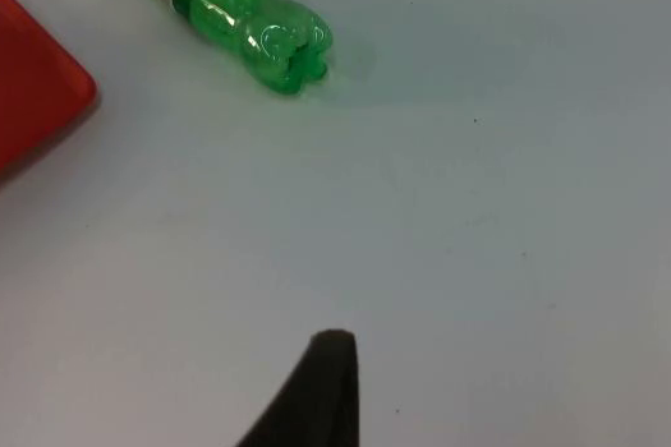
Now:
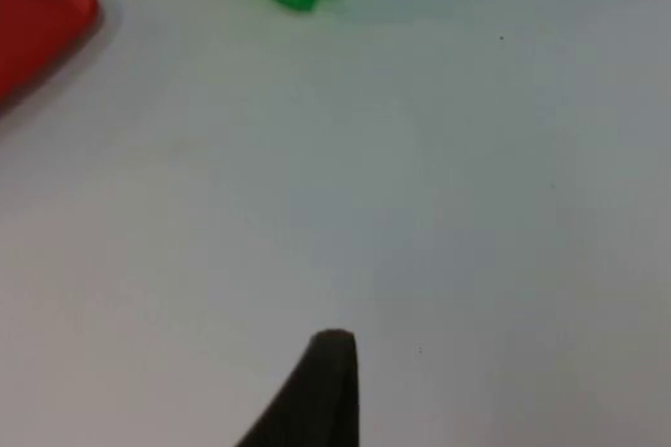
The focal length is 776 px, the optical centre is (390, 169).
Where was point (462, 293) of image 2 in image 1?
[438, 358]
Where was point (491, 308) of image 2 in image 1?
[467, 372]
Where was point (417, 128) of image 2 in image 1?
[396, 202]
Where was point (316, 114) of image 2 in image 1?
[300, 189]
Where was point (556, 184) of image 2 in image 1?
[528, 255]
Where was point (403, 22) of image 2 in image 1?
[383, 105]
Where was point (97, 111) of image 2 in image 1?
[90, 186]
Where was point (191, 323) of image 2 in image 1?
[173, 389]
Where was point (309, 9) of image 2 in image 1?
[296, 93]
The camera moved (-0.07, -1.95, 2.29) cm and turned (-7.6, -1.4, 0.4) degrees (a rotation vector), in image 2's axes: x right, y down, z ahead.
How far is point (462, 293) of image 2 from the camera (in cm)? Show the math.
Match in image 1: (438, 358)
Lens distortion: small
Without the rotation = (438, 358) rotated by (7.6, 1.4, -0.4) degrees = (457, 252)
Disparity in y = 252 - 293 = -41 px
Pixels from centre = 252 - 169 = 83 px
Depth = (focal length * move down - pixels from centre * move ahead) / disparity = (776 * (-1.95) - 83 * 2.29) / (-41) = (-1513.2 - 190.07) / (-41) = -1703.27 / (-41) = 41.5 cm
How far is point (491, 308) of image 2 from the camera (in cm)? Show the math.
Match in image 1: (467, 372)
Lens distortion: small
Without the rotation = (467, 372) rotated by (7.6, 1.4, -0.4) degrees = (485, 265)
Disparity in y = 265 - 308 = -43 px
Pixels from centre = 265 - 169 = 96 px
Depth = (focal length * move down - pixels from centre * move ahead) / disparity = (776 * (-1.95) - 96 * 2.29) / (-43) = (-1513.2 - 219.84) / (-43) = -1733.04 / (-43) = 40.3 cm
